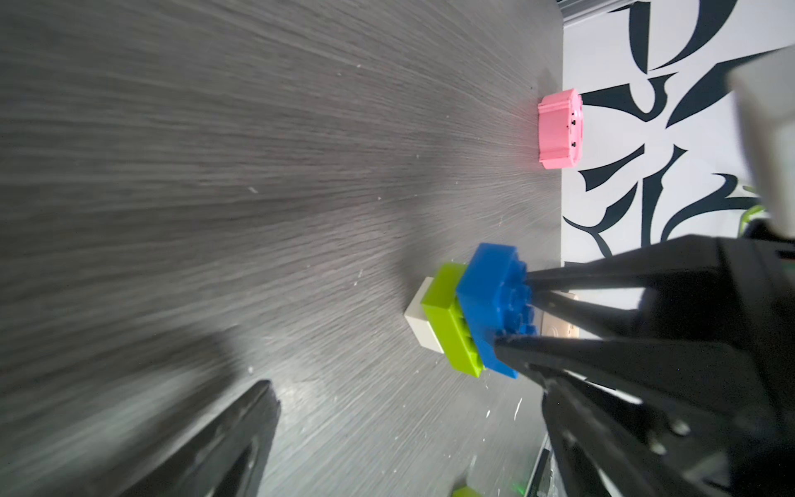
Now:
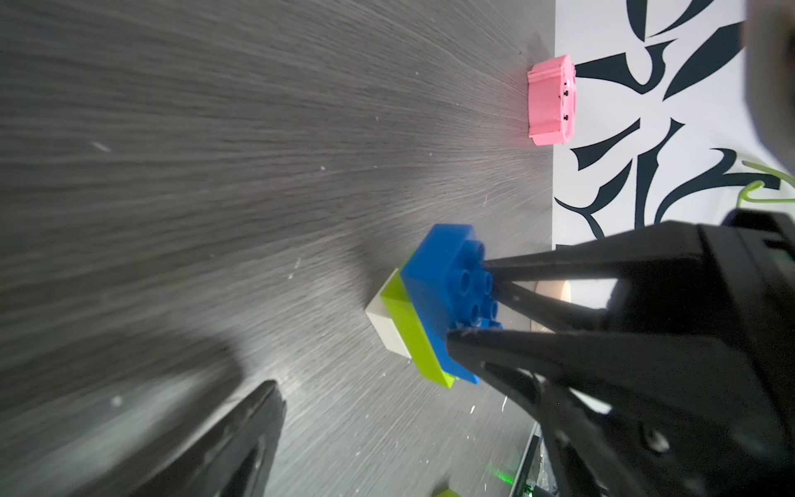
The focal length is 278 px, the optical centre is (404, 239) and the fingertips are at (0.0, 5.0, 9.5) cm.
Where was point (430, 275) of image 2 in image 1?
[484, 289]
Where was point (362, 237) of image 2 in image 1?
[405, 253]
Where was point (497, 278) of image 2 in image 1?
[534, 289]
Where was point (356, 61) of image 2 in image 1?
[404, 112]
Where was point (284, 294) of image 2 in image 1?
[350, 298]
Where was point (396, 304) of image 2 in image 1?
[434, 310]
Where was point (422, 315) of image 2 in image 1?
[471, 322]
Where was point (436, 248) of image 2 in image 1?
[486, 265]
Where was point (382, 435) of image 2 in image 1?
[415, 425]
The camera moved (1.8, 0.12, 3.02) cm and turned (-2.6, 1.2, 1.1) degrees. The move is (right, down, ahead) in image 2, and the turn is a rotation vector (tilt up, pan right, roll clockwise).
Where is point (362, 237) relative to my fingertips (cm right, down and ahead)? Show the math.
Match in image 1: (405, 253)
Lens distortion: small
Without the rotation = (405, 253) rotated by (2.6, -1.2, -1.1) degrees = (399, 240)
Disparity in x = 399 - 362 = 37 px
Pixels from centre = 399 - 404 = -5 px
Depth = (focal length × move right - pixels from centre × move ahead) / disparity = (278 × 1.8 - (-5) × 3.02) / 37 = (500.4 - (-15.1)) / 37 = 515.5 / 37 = 13.9 cm
Right of the camera = (x - centre x) × depth / focal length = (362 - 404) × 13.9 / 278 = -2.1 cm
Down from the camera = (y - centre y) × depth / focal length = (237 - 239) × 13.9 / 278 = -0.1 cm
Offset = (right, down, depth) - fingertips = (-2.1, -0.1, 13.9) - (0.0, 5.0, 9.5) = (-2.1, -5.1, 4.4) cm
Between the fingers? no
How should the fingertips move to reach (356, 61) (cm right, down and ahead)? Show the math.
Match in image 1: (404, 112)
Lens distortion: small
Without the rotation = (404, 112) rotated by (2.6, -1.2, -1.1) degrees = (395, 96)
Disparity in x = 395 - 356 = 39 px
Pixels from centre = 395 - 404 = -9 px
Depth = (focal length × move right - pixels from centre × move ahead) / disparity = (278 × 1.8 - (-9) × 3.02) / 39 = (500.4 - (-27.18)) / 39 = 527.58 / 39 = 13.5 cm
Right of the camera ≈ -2.4 cm
Down from the camera ≈ -8.1 cm
Offset = (right, down, depth) - fingertips = (-2.4, -8.1, 13.5) - (0.0, 5.0, 9.5) = (-2.4, -13.1, 4.0) cm
Between the fingers? no
